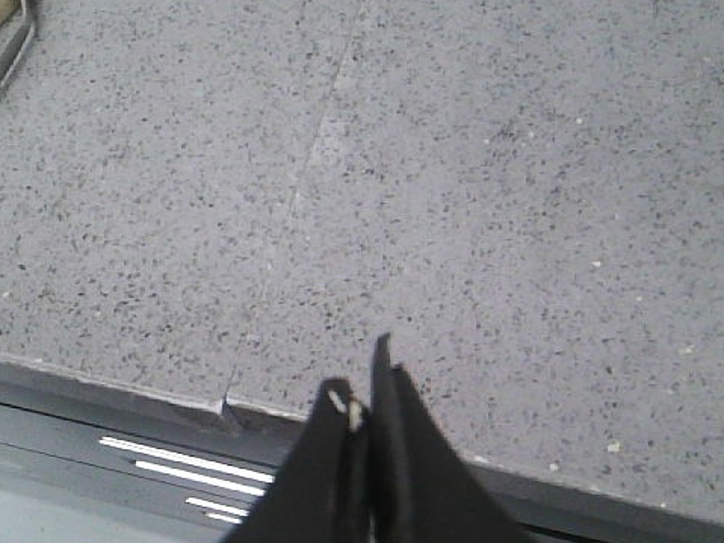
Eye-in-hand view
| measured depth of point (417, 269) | 301 millimetres. |
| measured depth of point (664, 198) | 311 millimetres. |
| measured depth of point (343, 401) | 105 millimetres. |
